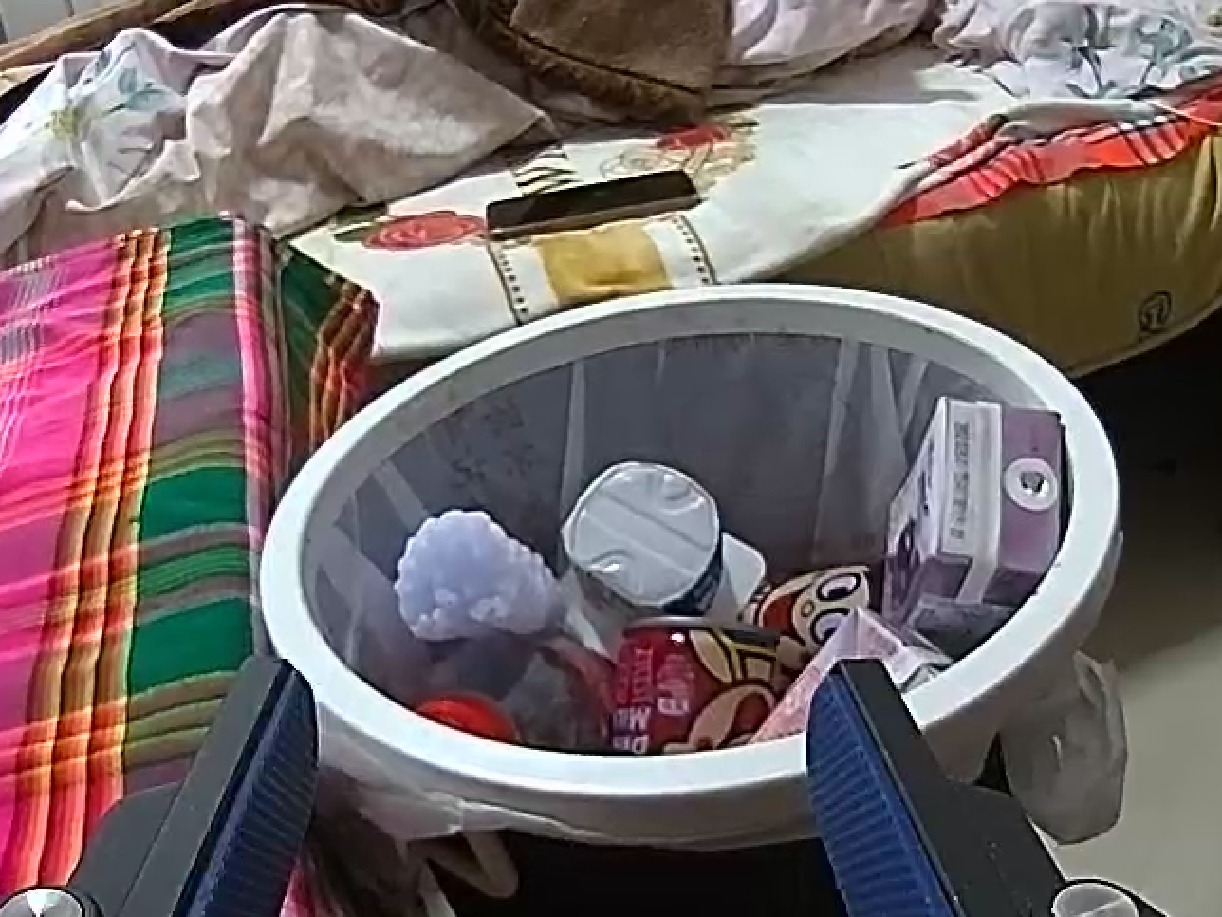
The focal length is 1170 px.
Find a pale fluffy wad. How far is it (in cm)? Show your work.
Pixel: (456, 568)
Opposite edges: (395, 581), (550, 570)
Span in pixels = √((550 - 395)² + (581 - 570)²) = 155 px
Actual span ≈ 4.2 cm
Distance from the camera = focal length · actual span / span in pixels = 1170 · 4.2 / 155 = 31.7 cm
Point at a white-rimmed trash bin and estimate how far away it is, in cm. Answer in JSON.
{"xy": [1101, 511], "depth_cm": 26.5}
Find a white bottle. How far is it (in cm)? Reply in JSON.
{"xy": [646, 540], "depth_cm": 35.5}
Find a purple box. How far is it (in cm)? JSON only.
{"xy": [978, 502], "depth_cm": 28.6}
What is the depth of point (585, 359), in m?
0.419
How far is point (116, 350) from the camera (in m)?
0.488
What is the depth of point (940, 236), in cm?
76.7
